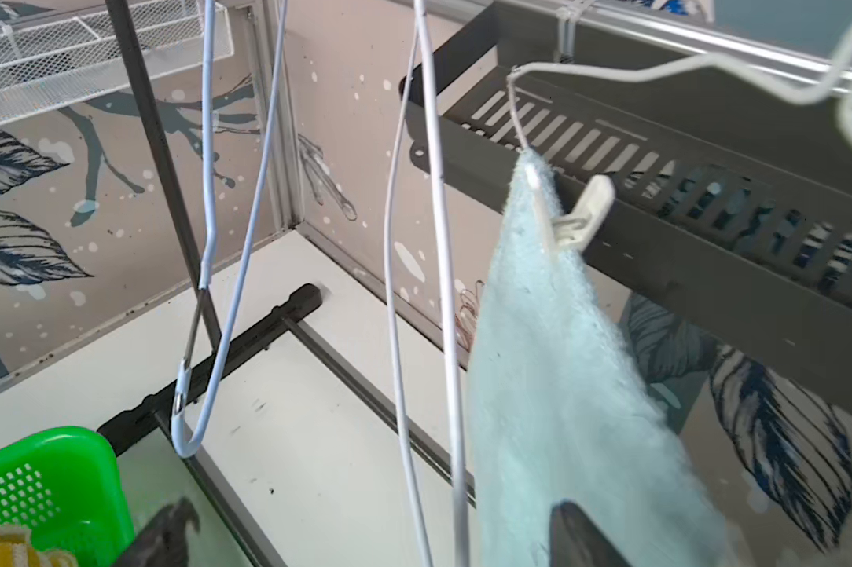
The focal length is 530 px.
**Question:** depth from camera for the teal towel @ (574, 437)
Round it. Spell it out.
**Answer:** nine inches

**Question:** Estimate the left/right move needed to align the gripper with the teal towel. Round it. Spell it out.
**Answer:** right four inches

